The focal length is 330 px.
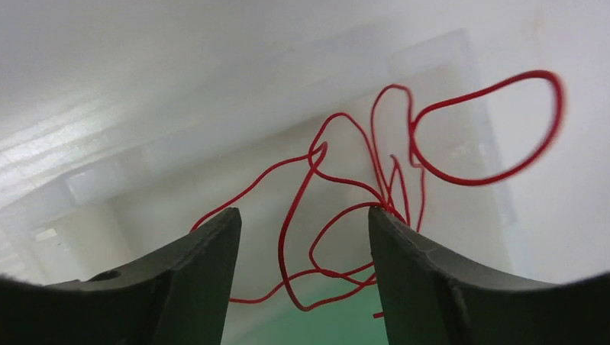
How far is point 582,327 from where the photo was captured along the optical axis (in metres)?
0.039

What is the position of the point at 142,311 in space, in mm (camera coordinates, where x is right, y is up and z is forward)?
(-31, -26, 62)

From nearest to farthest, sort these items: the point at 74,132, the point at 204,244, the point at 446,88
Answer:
the point at 204,244
the point at 74,132
the point at 446,88

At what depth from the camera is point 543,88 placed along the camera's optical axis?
245mm

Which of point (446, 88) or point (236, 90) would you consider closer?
point (236, 90)

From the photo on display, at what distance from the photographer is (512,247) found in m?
0.244

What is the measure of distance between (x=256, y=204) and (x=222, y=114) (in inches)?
1.97

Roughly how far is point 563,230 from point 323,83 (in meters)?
0.233

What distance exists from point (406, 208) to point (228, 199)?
0.110 meters

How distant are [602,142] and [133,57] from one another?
349mm

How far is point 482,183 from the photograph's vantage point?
0.756 feet

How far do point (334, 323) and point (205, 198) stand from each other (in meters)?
0.105

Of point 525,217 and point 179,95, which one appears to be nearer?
point 179,95

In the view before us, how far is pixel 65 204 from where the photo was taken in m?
0.150

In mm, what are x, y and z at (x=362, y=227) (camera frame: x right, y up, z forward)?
(34, -33, 198)

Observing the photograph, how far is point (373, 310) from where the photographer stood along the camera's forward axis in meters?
0.202

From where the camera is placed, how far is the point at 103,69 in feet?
0.497

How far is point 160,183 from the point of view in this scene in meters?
0.160

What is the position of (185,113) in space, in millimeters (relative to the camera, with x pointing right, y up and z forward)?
(-59, 29, 164)

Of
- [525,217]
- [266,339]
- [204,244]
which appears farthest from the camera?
[525,217]

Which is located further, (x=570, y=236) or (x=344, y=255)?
(x=570, y=236)

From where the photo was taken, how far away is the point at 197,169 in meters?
0.165

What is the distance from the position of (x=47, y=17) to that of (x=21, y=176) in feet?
0.232
